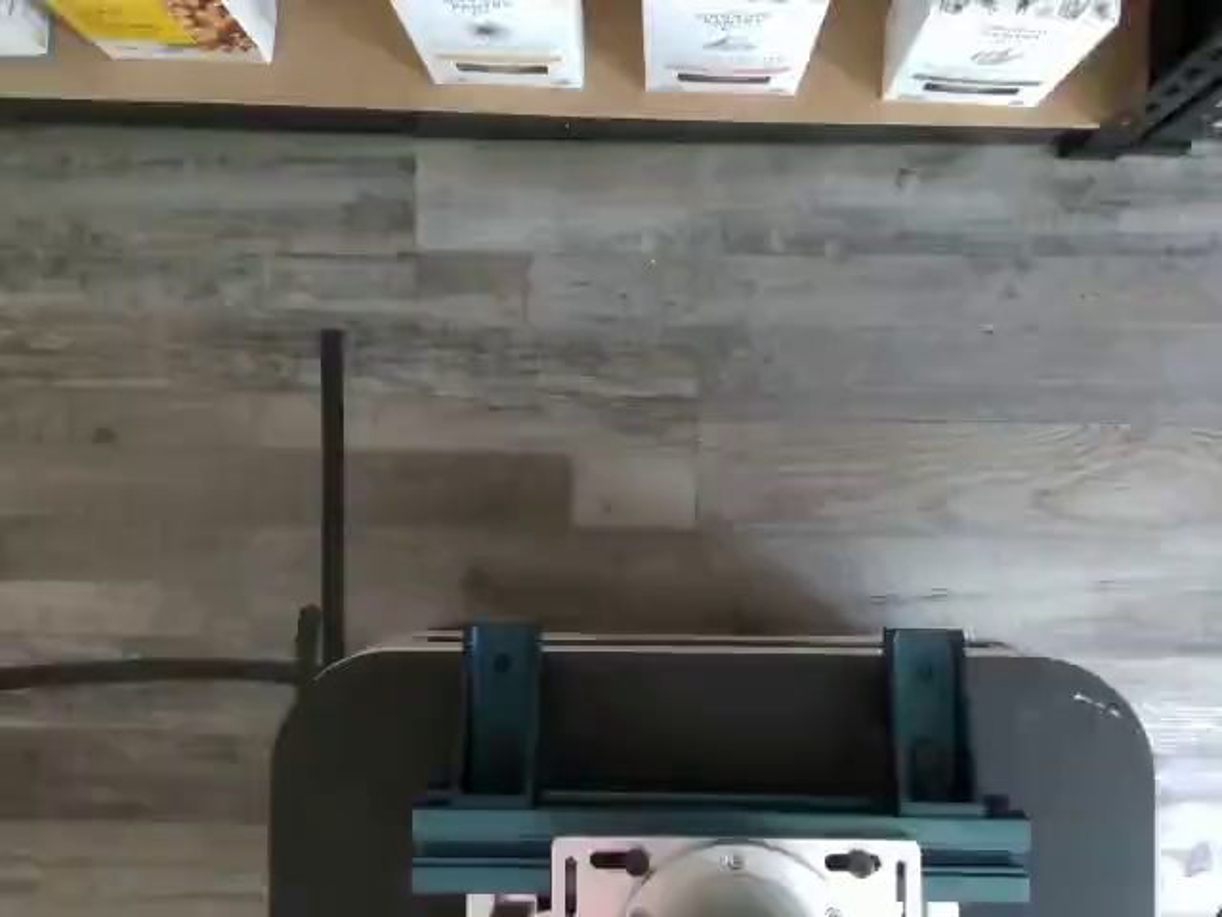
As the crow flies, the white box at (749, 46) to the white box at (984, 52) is 16.1 cm.
